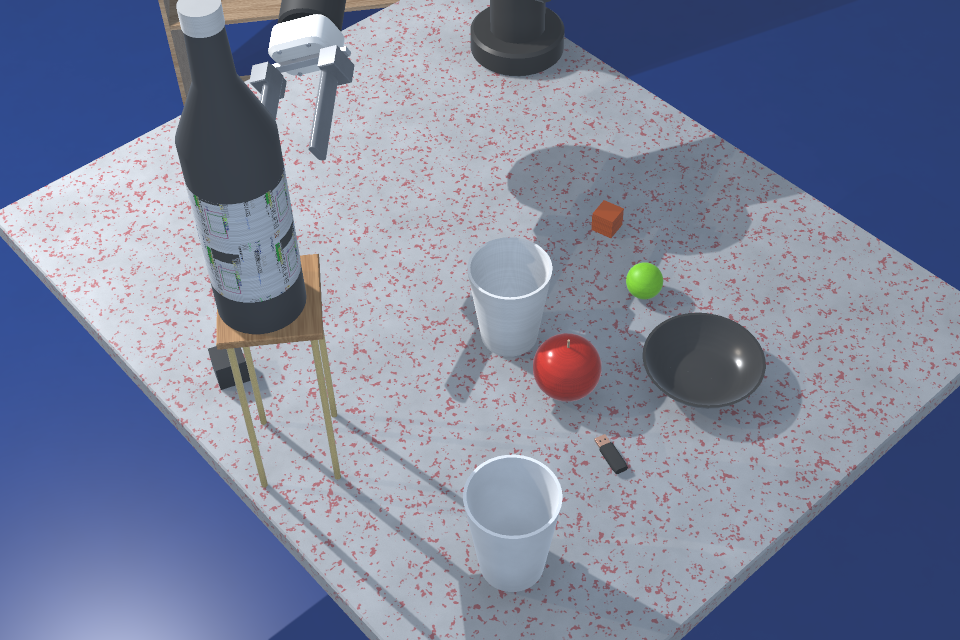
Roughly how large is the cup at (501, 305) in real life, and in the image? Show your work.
Physical size ≈ 12.0 cm
Edge pixels: (491, 351), (516, 238)
Size in pixels = √((516 - 491)² + (351 - 238)²) = 116 px
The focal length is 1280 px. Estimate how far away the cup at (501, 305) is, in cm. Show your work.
Distance = focal length × physical size / size in pixels = 1280 × 12.0 / 116 = 132.4 cm
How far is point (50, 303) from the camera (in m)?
2.252
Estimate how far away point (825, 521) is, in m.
1.942
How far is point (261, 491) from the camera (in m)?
1.235
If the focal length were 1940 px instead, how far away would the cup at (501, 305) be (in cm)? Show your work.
Distance = focal length × physical size / size in pixels = 1940 × 12.0 / 116 = 200.7 cm
